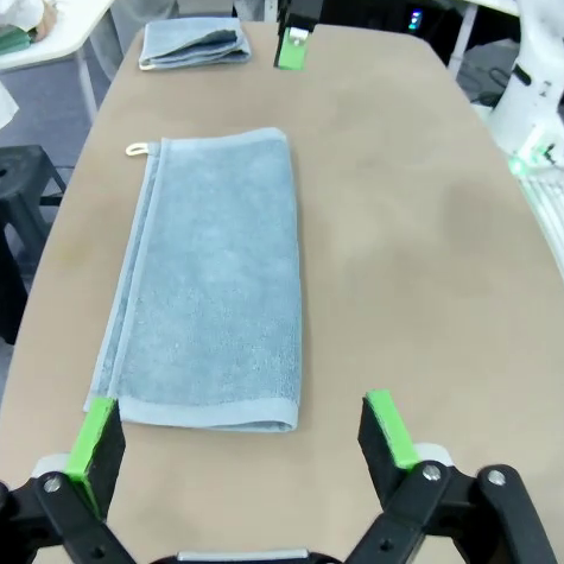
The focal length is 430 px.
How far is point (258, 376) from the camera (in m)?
0.35
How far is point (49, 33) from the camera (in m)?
0.81
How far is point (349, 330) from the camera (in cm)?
38.1
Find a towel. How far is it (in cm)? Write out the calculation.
Position in the image: (206, 279)
Opposite edges: (121, 270), (300, 282)
Apparent size = sqrt((300 - 121)**2 + (282 - 270)**2) = 179 px
True size ~ 17.5 cm
Depth = focal length * true size / apparent size = 430 * 17.5 / 179 = 42.0 cm
